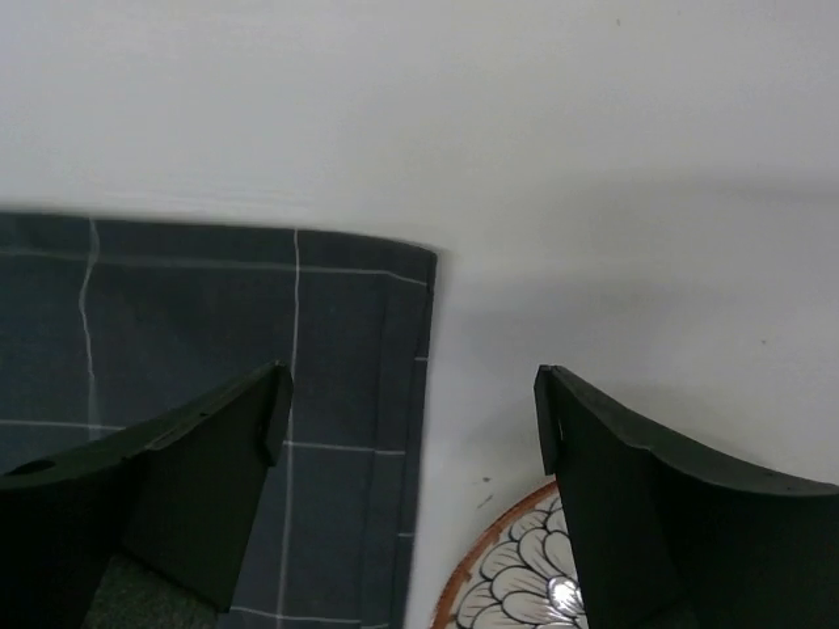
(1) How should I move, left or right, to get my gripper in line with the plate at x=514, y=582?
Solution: right
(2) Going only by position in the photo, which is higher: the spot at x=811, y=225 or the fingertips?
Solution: the spot at x=811, y=225
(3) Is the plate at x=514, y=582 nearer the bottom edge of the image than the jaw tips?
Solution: yes
